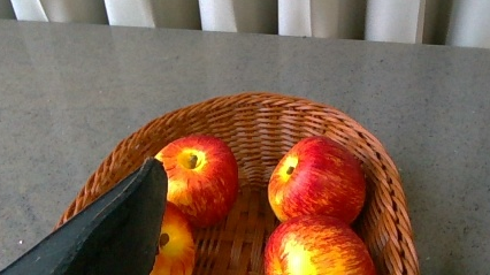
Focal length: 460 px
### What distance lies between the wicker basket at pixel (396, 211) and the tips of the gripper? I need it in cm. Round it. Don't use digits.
twenty-three centimetres

